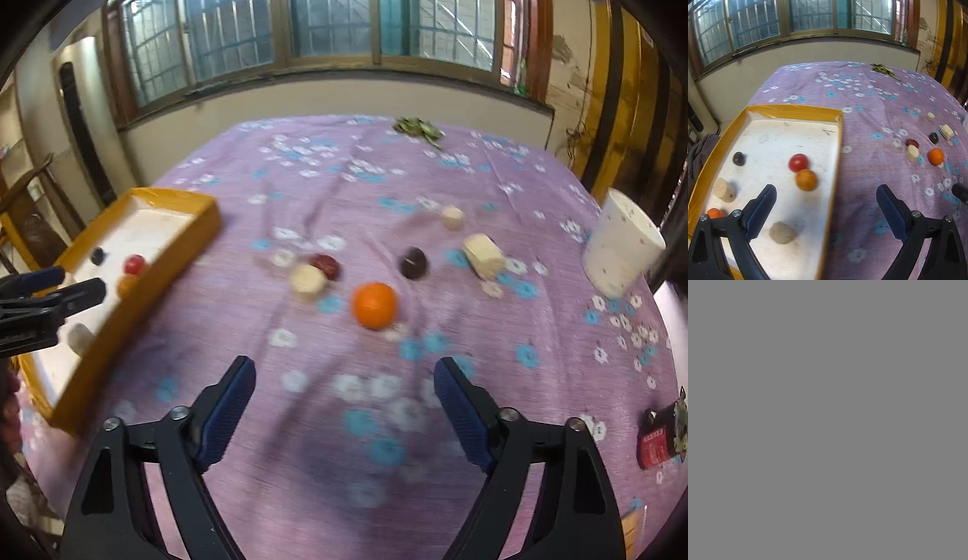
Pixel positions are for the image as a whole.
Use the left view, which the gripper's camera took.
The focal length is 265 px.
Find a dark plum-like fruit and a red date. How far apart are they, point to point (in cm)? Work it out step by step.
Dark plum-like fruit: pixel (413, 263), depth ≈ 21.5 cm
Red date: pixel (326, 265), depth ≈ 22.2 cm
Difference across the image ≈ 7.3 cm
Depth difference = 22.2 - 21.5 = 0.7 cm
Total distance = √(difference across the image² + depth difference²) = √(7.3² + 0.7²) = 7.3 cm
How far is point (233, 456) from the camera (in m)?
0.136
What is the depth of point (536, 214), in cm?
29.2
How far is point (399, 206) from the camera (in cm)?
29.5
